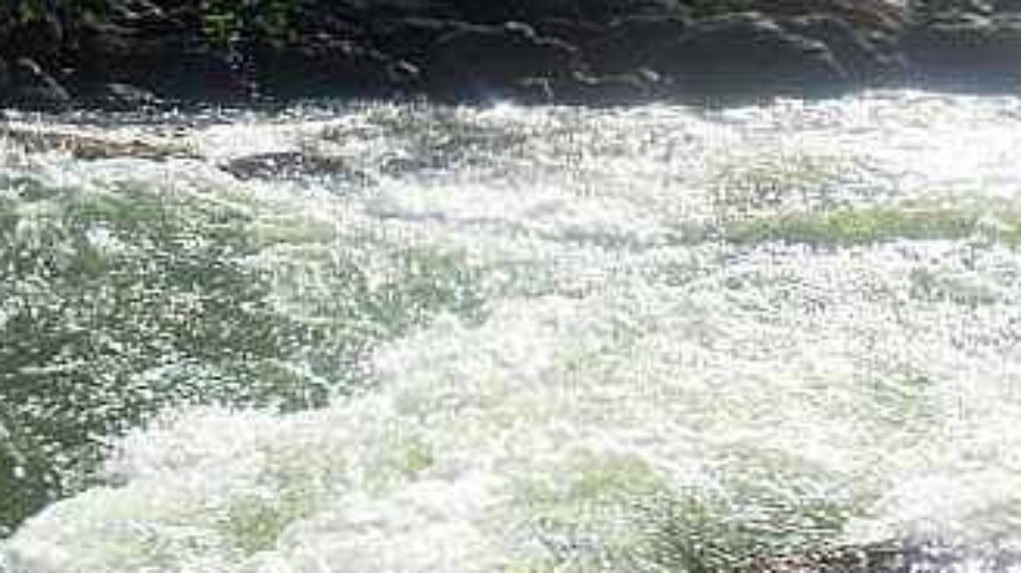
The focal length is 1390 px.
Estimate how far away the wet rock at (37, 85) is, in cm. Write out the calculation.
Edge pixels: (13, 60), (66, 105)
Actual size ≈ 42.7 cm
Size in the image = √((66 − 13)² + (105 − 60)²) = 70 px
Distance from the camera = focal length × actual size ÷ size in the image = 1390 × 42.7 ÷ 70 = 847.9 cm
